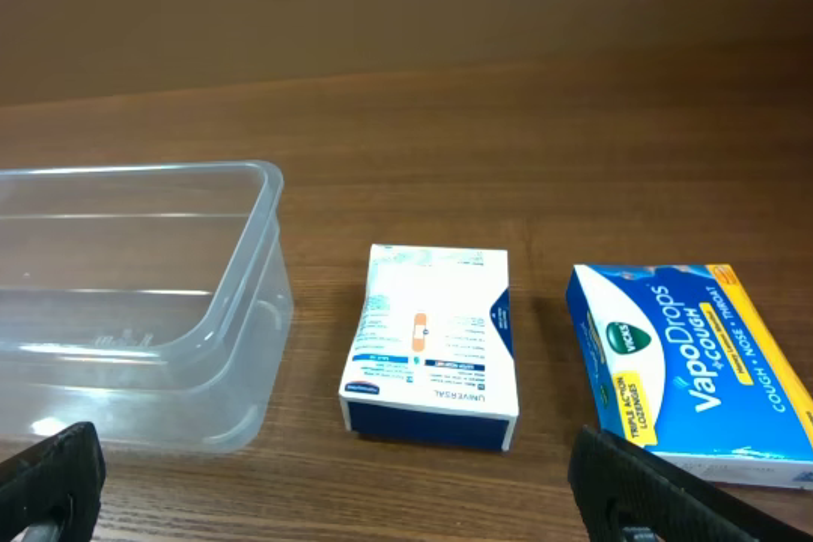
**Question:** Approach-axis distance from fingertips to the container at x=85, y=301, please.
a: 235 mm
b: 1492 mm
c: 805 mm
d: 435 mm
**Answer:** a

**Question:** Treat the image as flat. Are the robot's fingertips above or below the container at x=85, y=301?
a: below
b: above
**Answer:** a

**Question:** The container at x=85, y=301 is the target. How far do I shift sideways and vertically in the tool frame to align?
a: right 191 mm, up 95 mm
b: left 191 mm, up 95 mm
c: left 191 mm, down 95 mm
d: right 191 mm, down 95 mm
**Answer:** c

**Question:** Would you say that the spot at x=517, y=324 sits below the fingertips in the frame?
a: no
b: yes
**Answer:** a

